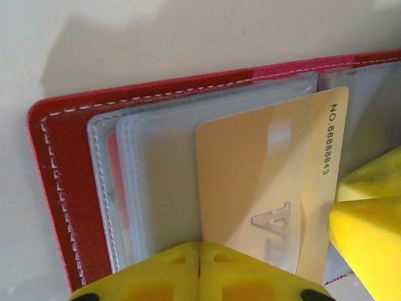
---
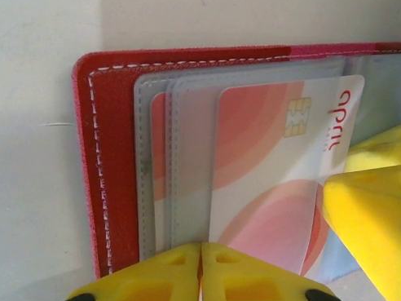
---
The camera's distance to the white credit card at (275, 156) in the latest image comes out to 97mm.
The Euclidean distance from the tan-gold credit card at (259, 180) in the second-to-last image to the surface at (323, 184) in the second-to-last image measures 28mm.
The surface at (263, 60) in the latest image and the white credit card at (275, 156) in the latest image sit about 29mm from each other.
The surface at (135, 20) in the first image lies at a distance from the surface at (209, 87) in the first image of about 25mm.
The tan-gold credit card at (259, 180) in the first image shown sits 92mm from the camera.
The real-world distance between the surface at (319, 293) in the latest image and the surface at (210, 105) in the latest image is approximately 47mm.
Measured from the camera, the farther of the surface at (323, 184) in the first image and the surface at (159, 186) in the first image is the surface at (323, 184) in the first image.
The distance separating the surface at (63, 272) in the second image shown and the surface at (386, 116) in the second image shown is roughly 125mm.
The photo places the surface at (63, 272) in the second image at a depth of 83mm.
